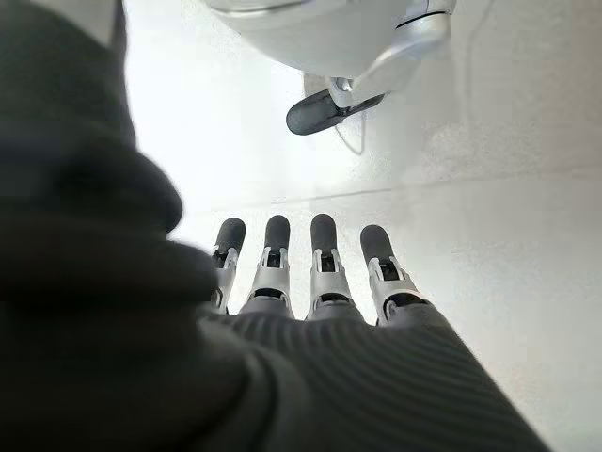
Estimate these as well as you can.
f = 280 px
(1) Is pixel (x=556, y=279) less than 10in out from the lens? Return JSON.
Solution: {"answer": false}
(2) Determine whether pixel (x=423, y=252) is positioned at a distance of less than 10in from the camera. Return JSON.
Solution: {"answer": false}
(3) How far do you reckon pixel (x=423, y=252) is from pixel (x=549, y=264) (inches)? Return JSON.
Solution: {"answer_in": 8.6}
